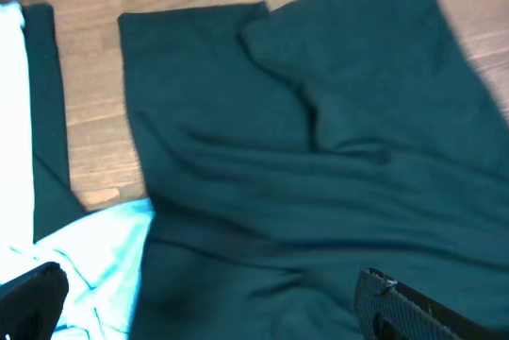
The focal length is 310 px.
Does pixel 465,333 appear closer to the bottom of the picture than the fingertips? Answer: yes
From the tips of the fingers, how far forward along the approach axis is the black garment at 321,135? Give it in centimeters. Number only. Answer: 27.5
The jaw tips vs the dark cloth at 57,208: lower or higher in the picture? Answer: lower
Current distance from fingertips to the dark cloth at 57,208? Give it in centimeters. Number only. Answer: 31.9
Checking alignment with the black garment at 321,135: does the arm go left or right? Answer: right
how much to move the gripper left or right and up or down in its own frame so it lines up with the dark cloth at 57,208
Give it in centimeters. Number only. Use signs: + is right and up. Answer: [-18.0, -12.5]
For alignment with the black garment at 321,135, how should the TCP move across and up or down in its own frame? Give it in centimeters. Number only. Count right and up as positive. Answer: [13.2, -5.0]
